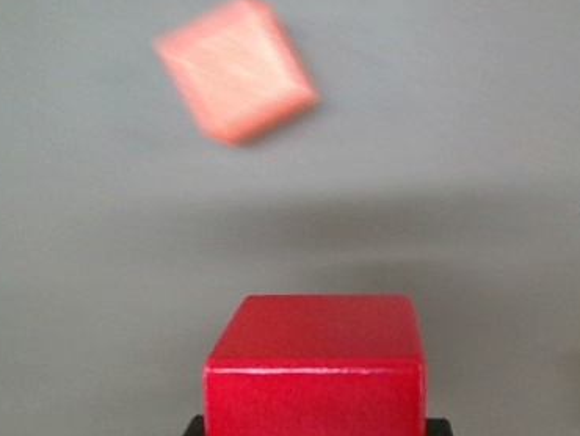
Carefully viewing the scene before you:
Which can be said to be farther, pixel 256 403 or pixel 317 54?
pixel 317 54

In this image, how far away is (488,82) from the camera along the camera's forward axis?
1.037 ft

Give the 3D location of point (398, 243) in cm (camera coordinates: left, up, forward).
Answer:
(-6.1, -1.4, 33.3)

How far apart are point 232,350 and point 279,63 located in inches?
6.40

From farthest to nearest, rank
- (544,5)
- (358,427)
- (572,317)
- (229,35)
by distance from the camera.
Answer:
(572,317) > (544,5) > (229,35) > (358,427)

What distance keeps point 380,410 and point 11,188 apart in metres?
0.271

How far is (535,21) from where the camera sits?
1.015 ft

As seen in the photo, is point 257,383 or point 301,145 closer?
point 257,383

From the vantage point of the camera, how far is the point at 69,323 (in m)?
0.351

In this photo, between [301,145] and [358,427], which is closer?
[358,427]

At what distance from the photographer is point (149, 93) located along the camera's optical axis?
0.327 metres

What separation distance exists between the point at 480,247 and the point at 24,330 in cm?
25.8

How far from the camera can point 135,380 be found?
35.5 centimetres

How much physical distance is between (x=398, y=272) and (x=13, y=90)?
22.5 cm

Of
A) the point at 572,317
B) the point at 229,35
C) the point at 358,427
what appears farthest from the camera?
the point at 572,317

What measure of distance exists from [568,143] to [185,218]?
8.39 inches

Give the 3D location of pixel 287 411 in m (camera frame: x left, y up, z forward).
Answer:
(0.000, -0.044, 0.138)

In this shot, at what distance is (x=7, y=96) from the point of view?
332 mm

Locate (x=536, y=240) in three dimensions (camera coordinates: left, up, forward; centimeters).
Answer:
(-13.9, -1.3, 32.9)

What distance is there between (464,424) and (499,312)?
71 millimetres

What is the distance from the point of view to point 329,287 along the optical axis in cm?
34.0

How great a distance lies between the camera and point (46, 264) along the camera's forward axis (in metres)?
0.346

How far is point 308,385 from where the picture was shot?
13.7 centimetres
